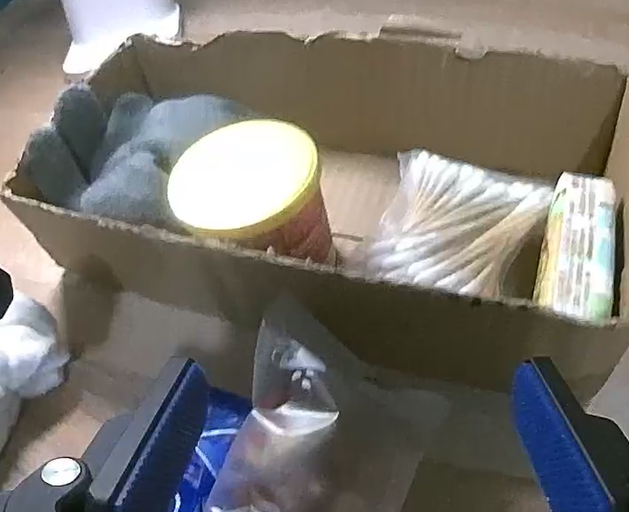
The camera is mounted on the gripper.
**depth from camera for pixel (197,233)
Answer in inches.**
It's roughly 7 inches from the lens.

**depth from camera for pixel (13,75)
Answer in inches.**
It's roughly 17 inches from the lens.

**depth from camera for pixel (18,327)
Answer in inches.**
It's roughly 9 inches from the lens.

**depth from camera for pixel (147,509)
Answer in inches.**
It's roughly 3 inches from the lens.

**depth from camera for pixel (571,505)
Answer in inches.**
It's roughly 3 inches from the lens.

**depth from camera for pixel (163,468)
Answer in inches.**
It's roughly 3 inches from the lens.

